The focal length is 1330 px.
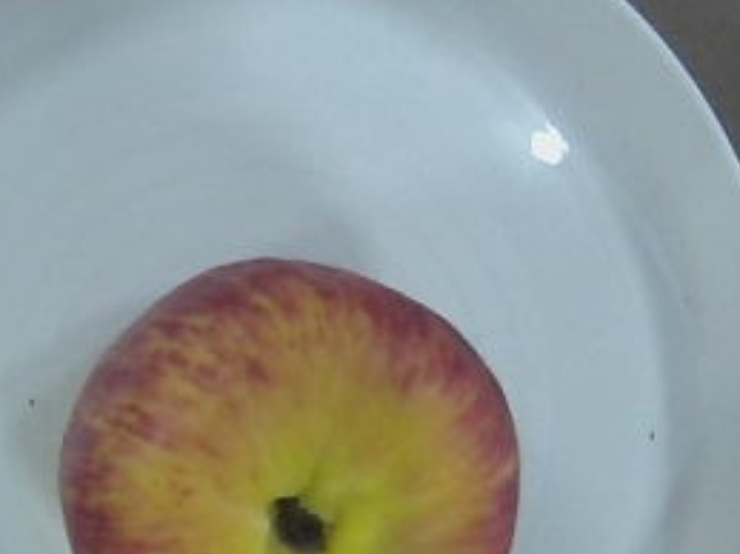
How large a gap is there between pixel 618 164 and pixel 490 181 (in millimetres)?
23

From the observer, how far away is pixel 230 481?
0.573 feet

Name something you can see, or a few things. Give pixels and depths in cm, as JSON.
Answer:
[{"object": "white plate", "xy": [4, 144], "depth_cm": 22.1}, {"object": "apple", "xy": [292, 495], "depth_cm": 17.7}]

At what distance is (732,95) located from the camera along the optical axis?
0.260 m

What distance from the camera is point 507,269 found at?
0.243 metres

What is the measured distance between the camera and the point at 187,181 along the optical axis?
0.229 meters

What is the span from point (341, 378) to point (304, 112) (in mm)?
70

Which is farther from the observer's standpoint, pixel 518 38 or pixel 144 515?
pixel 518 38

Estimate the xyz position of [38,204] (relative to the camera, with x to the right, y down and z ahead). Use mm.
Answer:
(-56, -13, 223)

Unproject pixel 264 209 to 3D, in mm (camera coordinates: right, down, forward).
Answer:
(-18, -12, 233)

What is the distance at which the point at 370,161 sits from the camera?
237 millimetres

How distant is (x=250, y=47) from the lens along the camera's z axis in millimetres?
231

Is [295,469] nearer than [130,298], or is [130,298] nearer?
[295,469]

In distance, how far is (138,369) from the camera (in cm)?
18.1

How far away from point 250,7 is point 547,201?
6.3 centimetres

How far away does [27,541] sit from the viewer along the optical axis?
8.68 inches

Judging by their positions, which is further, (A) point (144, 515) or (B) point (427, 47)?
(B) point (427, 47)

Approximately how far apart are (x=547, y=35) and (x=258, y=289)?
0.082 m
